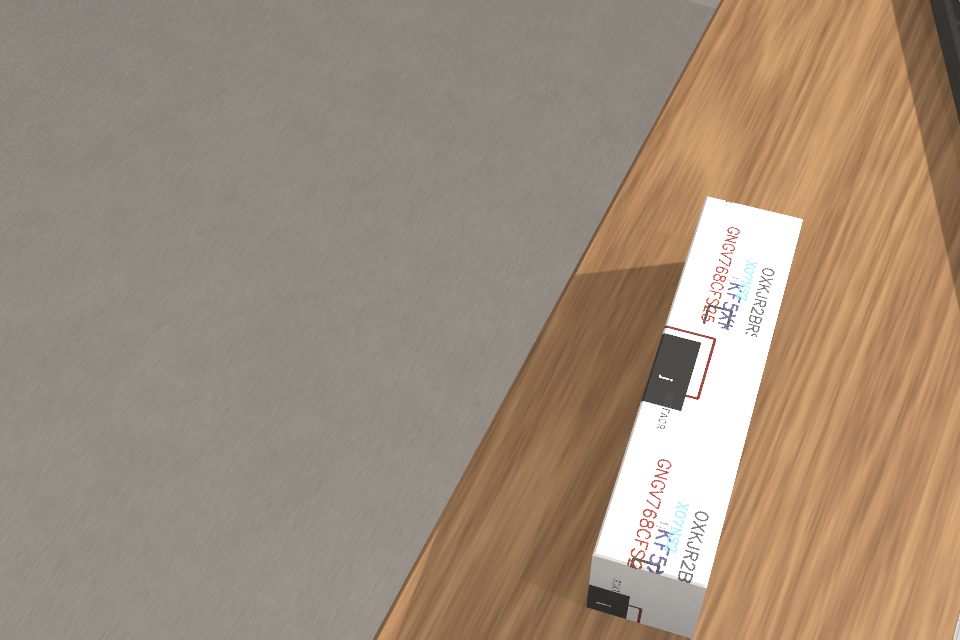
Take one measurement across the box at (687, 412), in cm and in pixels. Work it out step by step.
True size ~ 4.0 cm
Opposite edges: (641, 400), (747, 428)
Size in pixels = sqrt((747 - 641)**2 + (428 - 400)**2) = 110 px
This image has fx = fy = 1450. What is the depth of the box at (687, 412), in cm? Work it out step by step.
Depth = focal length * true size / size in pixels = 1450 * 4.0 / 110 = 52.7 cm
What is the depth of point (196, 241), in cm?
184.7
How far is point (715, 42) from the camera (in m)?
0.72
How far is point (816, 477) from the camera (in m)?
0.57
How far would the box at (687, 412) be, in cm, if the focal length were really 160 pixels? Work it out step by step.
Depth = focal length * true size / size in pixels = 160 * 4.0 / 110 = 5.8 cm
